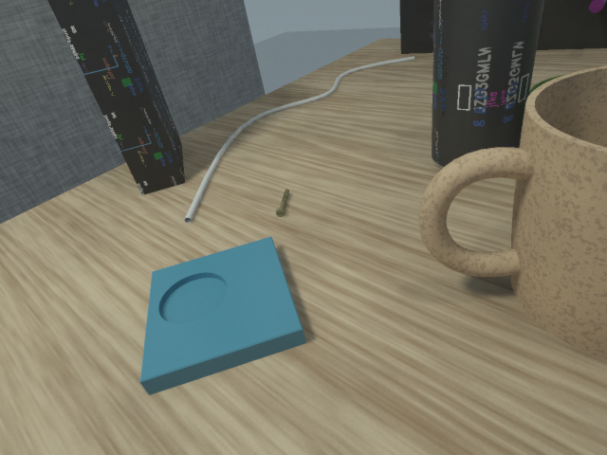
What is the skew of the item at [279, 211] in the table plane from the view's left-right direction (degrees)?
82°.
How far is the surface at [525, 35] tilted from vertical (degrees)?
0°.
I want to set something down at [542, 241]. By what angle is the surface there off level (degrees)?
87°.
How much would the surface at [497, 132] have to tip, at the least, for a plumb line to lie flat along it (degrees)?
0°.
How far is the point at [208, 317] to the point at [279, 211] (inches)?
3.5 in.
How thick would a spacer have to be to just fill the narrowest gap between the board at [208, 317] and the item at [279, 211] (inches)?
1.2 in.
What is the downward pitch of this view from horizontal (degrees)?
35°.
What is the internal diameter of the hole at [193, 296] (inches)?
1.3 in.
